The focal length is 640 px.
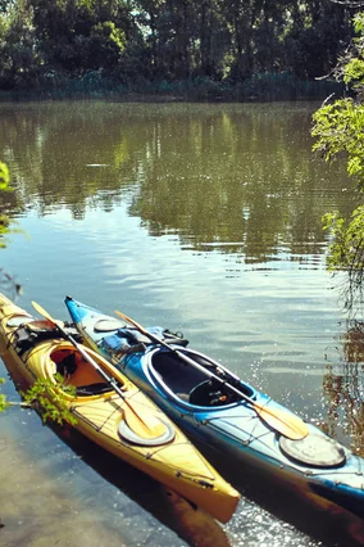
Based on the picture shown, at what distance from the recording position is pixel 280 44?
182 feet

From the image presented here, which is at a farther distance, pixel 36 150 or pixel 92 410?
pixel 36 150

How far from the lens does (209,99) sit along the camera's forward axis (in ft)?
175

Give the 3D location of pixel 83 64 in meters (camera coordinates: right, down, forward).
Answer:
(-9.38, -19.92, 60.66)

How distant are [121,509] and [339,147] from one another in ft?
16.4

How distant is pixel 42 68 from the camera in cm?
5895

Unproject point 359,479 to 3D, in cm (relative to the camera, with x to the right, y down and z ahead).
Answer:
(152, 175, 553)

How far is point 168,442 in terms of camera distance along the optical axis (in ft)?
20.1

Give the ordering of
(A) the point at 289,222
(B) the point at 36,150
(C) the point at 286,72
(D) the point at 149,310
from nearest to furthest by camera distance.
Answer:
(D) the point at 149,310 → (A) the point at 289,222 → (B) the point at 36,150 → (C) the point at 286,72

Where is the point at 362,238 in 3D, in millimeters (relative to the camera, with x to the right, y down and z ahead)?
(2407, -472, 8527)

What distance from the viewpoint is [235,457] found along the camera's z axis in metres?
6.34

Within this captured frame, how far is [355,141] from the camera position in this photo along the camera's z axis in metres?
7.81

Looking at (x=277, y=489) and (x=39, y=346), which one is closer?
(x=277, y=489)

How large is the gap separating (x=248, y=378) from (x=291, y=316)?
208 cm

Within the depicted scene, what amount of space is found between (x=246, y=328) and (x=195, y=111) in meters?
37.5

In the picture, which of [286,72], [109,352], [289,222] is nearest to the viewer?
[109,352]

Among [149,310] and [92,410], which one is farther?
[149,310]

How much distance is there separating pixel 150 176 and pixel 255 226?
23.4 ft

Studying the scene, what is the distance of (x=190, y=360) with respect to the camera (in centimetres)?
734

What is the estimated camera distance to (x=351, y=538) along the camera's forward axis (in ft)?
18.2

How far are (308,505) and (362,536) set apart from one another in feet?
1.67

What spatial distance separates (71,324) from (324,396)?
3719 millimetres

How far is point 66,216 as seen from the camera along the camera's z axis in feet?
53.3
